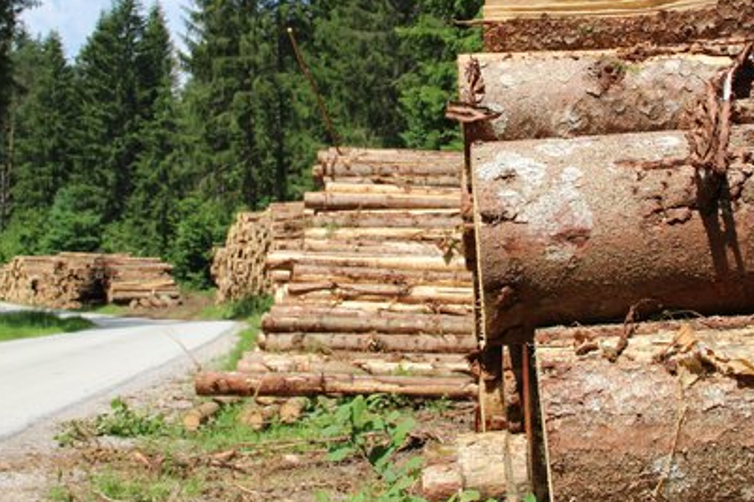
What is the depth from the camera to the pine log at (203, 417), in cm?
776.2
